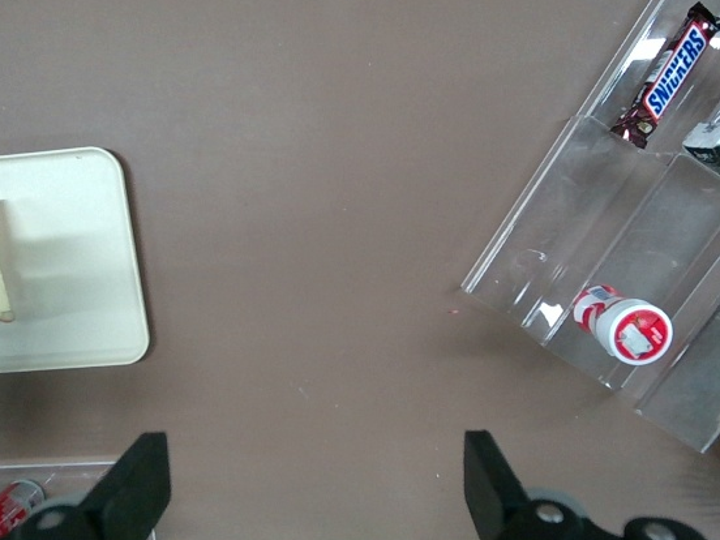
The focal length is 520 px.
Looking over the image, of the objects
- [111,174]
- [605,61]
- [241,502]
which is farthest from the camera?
[241,502]

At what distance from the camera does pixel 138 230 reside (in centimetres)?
60.5

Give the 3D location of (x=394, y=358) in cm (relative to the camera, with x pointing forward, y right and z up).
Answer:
(62.1, 4.1, -10.5)

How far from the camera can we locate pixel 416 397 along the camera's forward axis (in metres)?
0.63

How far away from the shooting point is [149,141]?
1.919 ft

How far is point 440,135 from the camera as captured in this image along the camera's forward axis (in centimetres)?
57.0

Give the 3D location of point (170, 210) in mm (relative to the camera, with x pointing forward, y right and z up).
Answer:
(599, -221, 69)

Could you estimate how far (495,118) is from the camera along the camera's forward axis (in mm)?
564

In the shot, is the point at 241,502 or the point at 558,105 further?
the point at 241,502

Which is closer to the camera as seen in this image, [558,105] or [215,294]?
[558,105]

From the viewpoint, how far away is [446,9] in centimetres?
54.5

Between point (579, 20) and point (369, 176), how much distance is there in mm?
271

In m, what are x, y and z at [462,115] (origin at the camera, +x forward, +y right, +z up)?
(0.565, 0.112, 0.170)

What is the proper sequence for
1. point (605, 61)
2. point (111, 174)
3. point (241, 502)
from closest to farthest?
1. point (605, 61)
2. point (111, 174)
3. point (241, 502)

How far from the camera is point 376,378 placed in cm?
62.7

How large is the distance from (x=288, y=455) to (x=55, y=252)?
37.5cm

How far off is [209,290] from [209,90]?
9.00 inches

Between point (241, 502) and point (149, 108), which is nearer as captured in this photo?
point (149, 108)

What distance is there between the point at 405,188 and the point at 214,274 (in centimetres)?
24.5

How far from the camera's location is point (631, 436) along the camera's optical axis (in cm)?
62.8

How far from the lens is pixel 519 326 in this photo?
0.61 metres

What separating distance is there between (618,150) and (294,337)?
417mm

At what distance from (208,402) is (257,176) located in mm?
285
